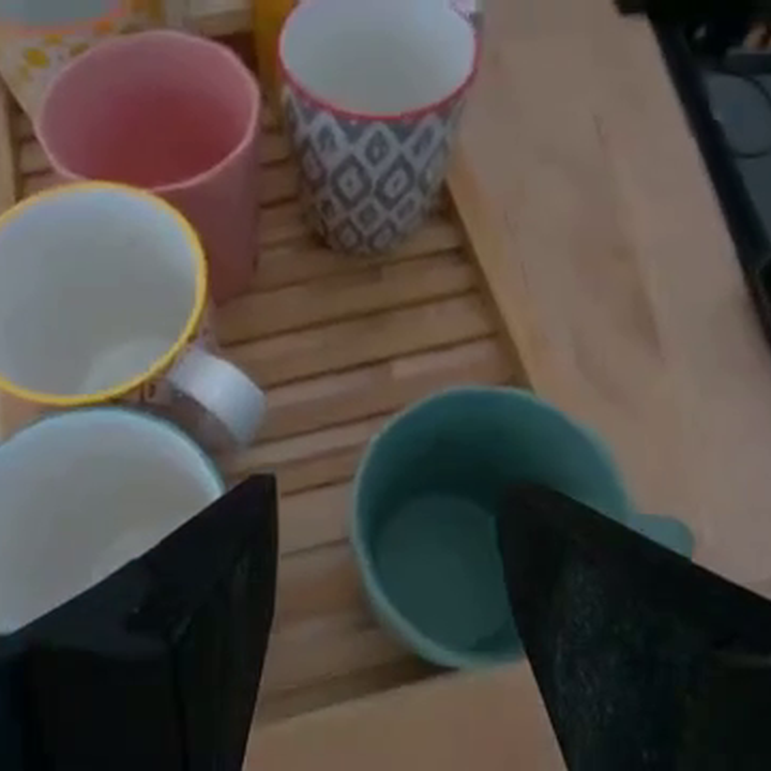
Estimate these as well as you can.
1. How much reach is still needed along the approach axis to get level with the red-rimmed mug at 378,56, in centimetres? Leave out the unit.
22.8
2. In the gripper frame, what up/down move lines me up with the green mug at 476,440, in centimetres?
4.9 down
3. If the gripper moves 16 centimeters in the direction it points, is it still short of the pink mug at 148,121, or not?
yes
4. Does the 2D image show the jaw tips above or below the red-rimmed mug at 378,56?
below
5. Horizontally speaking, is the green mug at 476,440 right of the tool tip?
yes
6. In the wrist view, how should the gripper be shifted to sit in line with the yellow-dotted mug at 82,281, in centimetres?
11.3 to the left / 0.2 up
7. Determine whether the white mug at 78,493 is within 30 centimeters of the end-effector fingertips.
yes
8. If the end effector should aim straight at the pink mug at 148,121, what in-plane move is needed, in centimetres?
9.9 to the left / 6.4 up
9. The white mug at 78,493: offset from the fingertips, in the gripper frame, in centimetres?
9.2 to the left / 4.9 down / 9.8 forward
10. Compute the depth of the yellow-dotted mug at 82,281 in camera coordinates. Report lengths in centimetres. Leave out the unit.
27.9
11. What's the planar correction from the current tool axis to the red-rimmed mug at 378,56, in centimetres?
0.6 to the right / 8.9 up
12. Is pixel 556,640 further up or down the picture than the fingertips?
down
